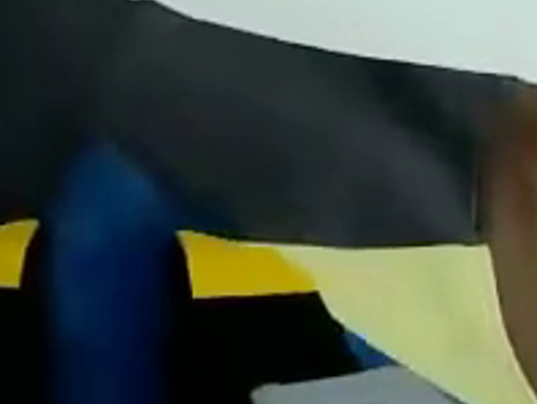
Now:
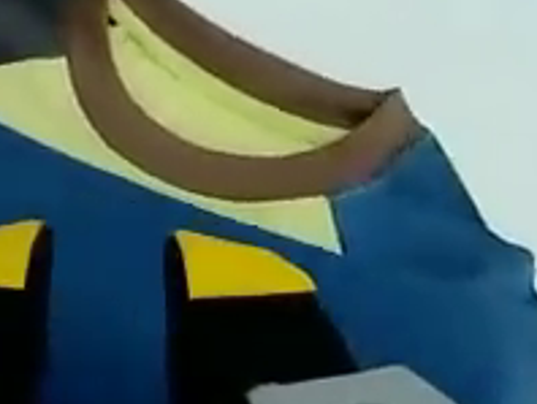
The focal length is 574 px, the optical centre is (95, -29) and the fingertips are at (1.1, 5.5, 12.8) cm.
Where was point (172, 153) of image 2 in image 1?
out of view
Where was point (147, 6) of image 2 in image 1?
out of view
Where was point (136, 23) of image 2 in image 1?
out of view
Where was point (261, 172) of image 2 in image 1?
out of view
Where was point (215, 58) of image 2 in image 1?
out of view
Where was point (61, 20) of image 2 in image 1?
[480, 181]
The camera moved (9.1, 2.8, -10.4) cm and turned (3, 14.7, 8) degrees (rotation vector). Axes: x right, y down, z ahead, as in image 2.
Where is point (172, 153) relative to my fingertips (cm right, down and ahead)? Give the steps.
Match in image 1: out of view, so can't triangulate
Estimated depth ≈ 19.4 cm
Right of the camera ≈ 2.7 cm
Down from the camera ≈ 6.4 cm
Offset = (right, down, depth) − fingertips = (2.7, 6.4, 19.4) − (1.1, 5.5, 12.8) = (1.6, 0.9, 6.6) cm
Would the fingertips close on that exact spot? no
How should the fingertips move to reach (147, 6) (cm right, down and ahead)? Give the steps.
Match in image 1: out of view, so can't triangulate
Estimated depth ≈ 24.0 cm
Right of the camera = (x − centre x) × depth / focal length = (147 − 95) × 24.0 / 574 = 2.2 cm
Down from the camera = (y − centre y) × depth / focal length = (6 − (-29)) × 24.0 / 574 = 1.5 cm
Offset = (right, down, depth) − fingertips = (2.2, 1.5, 24.0) − (1.1, 5.5, 12.8) = (1.1, -4.0, 11.2) cm
Would the fingertips close on that exact spot? no
